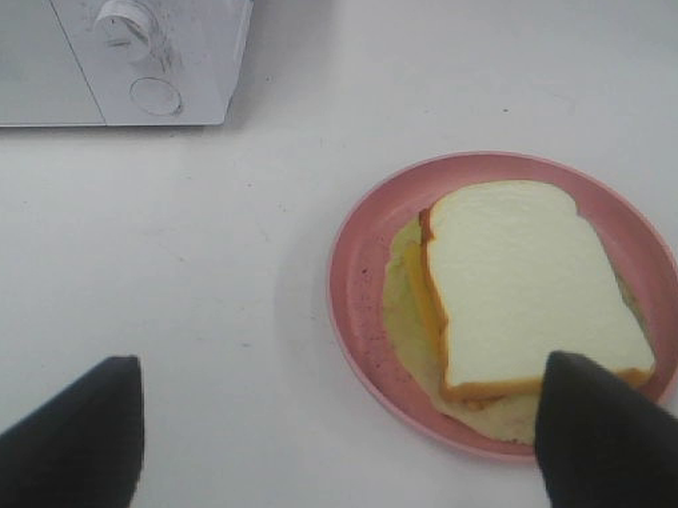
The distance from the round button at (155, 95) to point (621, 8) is 41.7 cm.
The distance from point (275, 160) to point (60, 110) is 16.5 cm.
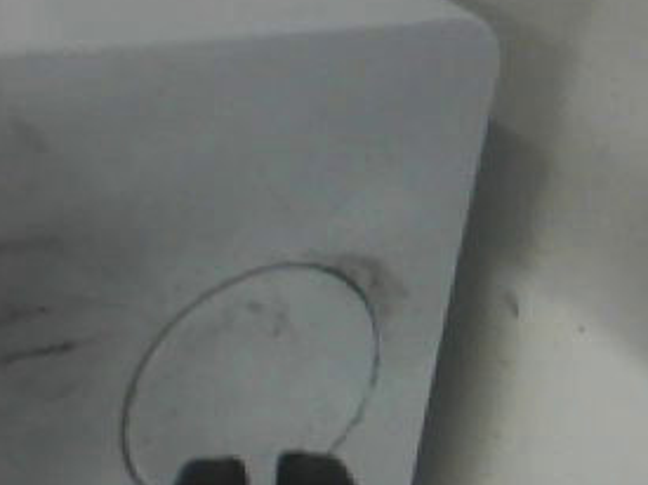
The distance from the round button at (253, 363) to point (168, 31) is 4.3 cm.
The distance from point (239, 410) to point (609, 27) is 6.7 cm.
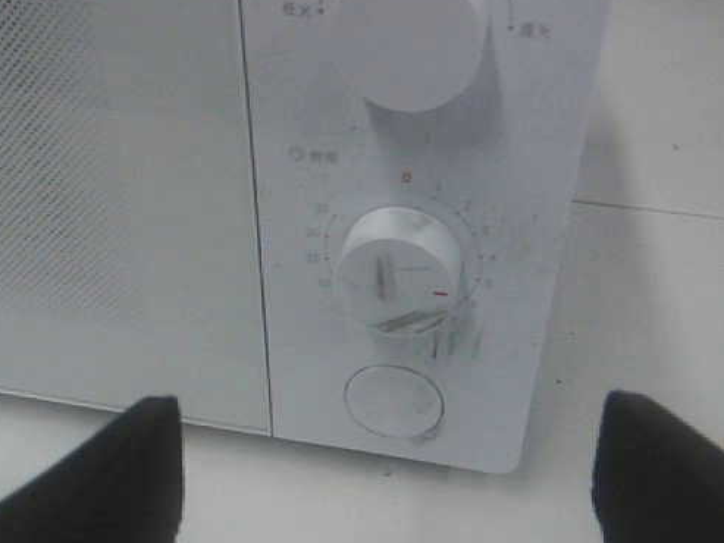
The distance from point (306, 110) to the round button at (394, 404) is 11.2 cm.
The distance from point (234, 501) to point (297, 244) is 11.2 cm.
